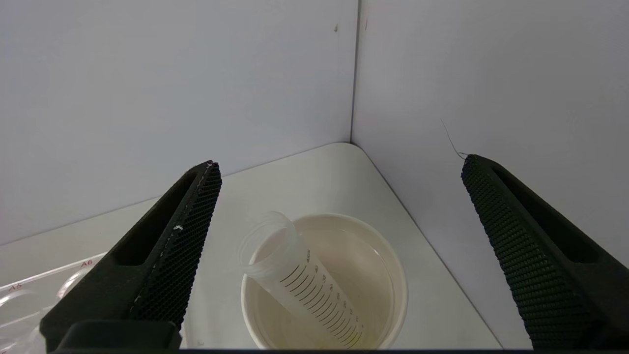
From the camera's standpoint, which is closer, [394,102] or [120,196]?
[394,102]

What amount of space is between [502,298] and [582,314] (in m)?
0.142

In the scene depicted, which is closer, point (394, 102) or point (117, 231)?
point (394, 102)

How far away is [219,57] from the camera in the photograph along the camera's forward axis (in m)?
0.231

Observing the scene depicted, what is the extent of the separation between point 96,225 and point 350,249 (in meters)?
0.245

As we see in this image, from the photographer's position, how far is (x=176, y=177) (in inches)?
11.54

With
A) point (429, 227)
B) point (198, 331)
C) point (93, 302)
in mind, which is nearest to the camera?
point (93, 302)

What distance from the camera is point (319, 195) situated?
29.7cm

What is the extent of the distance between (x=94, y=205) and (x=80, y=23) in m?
0.159

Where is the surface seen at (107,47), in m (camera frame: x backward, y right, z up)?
(-0.199, -0.131, 0.084)

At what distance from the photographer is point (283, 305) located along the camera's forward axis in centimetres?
15.5

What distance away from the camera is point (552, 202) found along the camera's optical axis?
14.1cm

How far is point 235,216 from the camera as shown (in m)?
0.285

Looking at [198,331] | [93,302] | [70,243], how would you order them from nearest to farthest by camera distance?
[93,302]
[198,331]
[70,243]

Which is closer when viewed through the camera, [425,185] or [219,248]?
[425,185]

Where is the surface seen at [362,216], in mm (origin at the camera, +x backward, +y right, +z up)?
(-280, 40, -31)

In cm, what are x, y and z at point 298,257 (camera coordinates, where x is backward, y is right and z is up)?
(-16.3, -0.9, -3.9)

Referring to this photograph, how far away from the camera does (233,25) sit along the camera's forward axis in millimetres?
219

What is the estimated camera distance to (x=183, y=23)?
20.6 centimetres

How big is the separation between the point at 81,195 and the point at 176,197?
0.227 meters

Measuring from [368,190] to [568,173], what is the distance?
17.6 centimetres

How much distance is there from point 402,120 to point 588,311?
7.41 inches

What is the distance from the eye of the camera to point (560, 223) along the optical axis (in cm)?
8.8
